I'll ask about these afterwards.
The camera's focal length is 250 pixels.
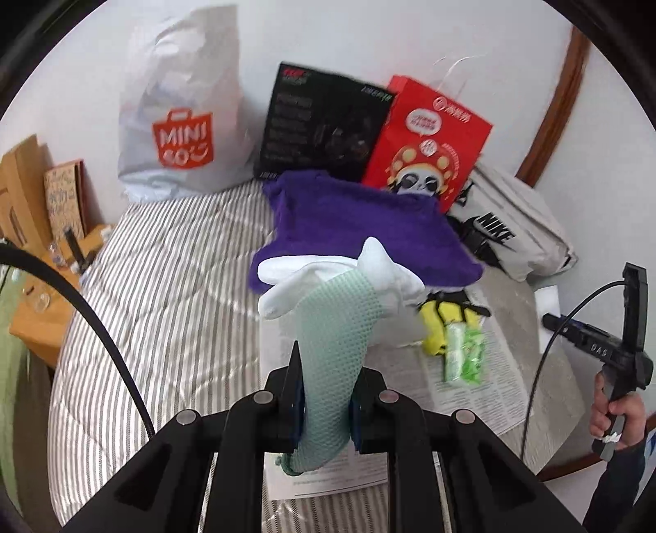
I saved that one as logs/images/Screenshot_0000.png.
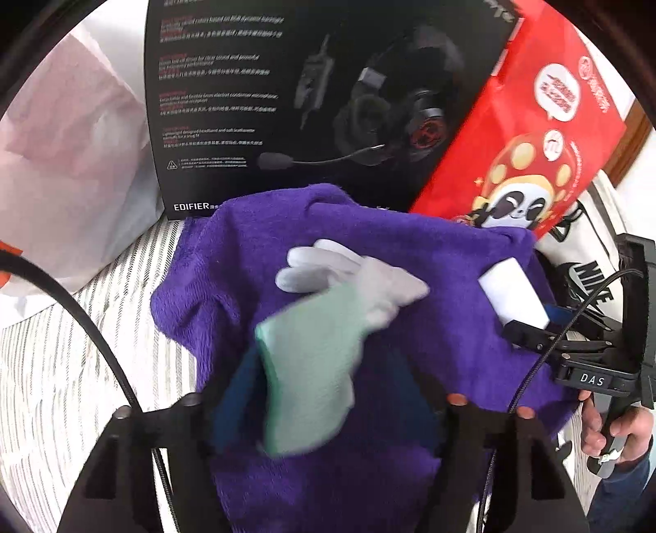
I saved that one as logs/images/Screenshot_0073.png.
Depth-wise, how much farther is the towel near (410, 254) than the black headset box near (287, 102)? about 8.4 cm
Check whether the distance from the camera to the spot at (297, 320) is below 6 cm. no
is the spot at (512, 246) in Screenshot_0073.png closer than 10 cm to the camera no
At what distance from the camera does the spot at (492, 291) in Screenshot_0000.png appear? about 42.0 cm
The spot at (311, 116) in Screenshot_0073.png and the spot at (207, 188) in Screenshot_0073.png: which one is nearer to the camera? the spot at (311, 116) in Screenshot_0073.png
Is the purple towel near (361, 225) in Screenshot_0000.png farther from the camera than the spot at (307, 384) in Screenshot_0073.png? yes
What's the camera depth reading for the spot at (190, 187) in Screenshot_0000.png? about 35.1 cm
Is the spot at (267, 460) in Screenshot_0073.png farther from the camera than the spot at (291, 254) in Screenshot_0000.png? no
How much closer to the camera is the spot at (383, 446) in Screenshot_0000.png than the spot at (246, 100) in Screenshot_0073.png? 4.3 cm
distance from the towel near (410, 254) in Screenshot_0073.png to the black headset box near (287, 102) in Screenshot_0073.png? about 14.7 cm
